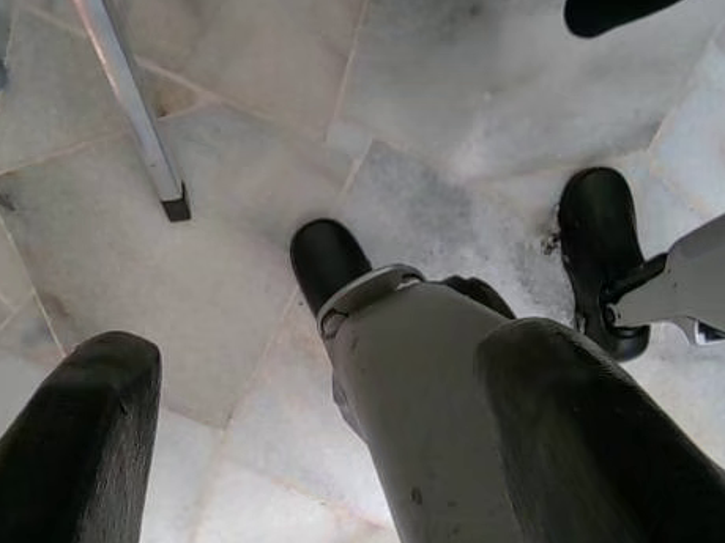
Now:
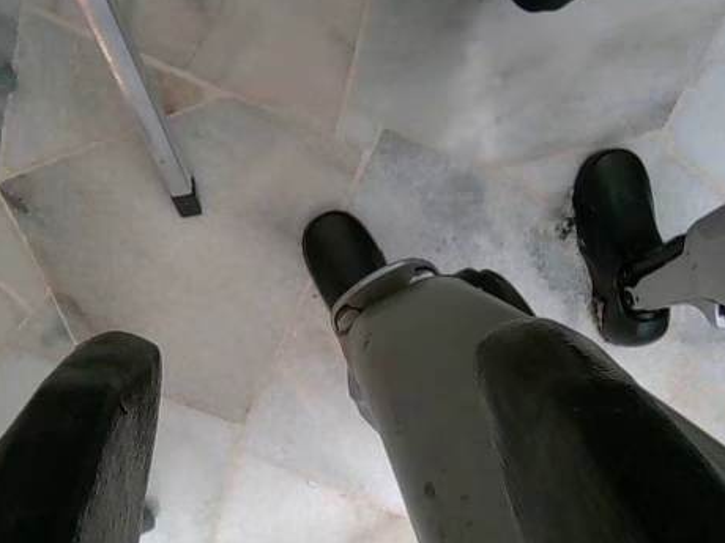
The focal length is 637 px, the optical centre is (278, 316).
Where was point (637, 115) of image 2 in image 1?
[622, 135]
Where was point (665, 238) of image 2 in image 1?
[647, 256]
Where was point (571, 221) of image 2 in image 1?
[556, 236]
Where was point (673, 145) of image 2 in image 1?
[656, 166]
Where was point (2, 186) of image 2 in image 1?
out of view
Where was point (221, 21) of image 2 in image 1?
[216, 26]
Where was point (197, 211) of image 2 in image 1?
[186, 216]
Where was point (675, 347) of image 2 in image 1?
[654, 364]
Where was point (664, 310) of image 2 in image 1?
[644, 328]
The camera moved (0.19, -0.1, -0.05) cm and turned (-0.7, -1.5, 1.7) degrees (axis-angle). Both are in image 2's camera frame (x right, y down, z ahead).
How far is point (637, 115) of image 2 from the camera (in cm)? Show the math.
In image 1: (622, 135)
Lens distortion: small
With the camera's turn undone = (622, 135) rotated by (0.7, 1.5, -1.7) degrees = (639, 113)
Parallax in x = 639 - 637 = 2 px, too small to triangulate
Depth by eye ≈ 59.5 cm
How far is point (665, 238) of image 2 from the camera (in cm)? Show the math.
In image 1: (647, 256)
Lens distortion: small
With the camera's turn undone = (647, 256) rotated by (0.7, 1.5, -1.7) degrees = (668, 236)
Parallax in x = 668 - 665 = 3 px, too small to triangulate
Depth by eye ≈ 61.6 cm
